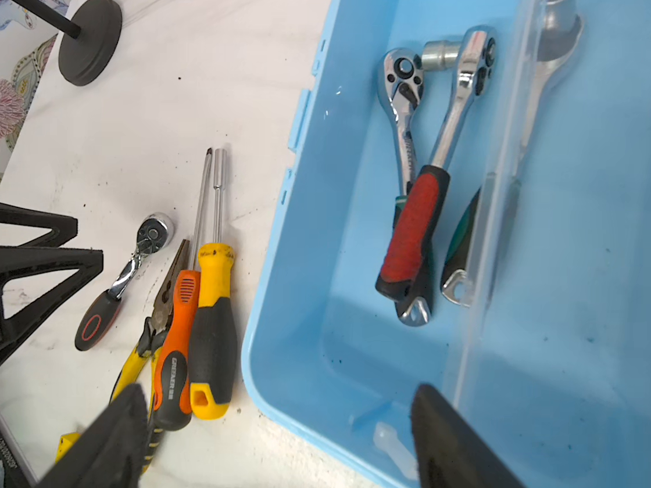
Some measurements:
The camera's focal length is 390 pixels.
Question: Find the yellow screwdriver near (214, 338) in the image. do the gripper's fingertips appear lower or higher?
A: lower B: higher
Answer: A

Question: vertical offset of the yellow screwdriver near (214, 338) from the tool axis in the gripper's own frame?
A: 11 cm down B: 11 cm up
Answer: A

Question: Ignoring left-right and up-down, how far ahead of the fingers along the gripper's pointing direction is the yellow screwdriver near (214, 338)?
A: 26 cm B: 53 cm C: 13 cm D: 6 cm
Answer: C

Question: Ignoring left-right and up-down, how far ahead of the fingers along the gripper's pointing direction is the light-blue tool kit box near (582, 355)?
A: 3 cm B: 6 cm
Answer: B

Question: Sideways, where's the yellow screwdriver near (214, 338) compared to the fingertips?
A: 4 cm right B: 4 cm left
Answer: B

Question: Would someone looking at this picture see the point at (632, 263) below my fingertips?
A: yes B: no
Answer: B

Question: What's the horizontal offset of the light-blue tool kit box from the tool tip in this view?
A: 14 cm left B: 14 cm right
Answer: B

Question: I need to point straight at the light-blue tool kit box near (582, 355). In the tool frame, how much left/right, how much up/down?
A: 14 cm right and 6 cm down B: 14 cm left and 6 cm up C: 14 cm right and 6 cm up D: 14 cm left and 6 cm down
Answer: A

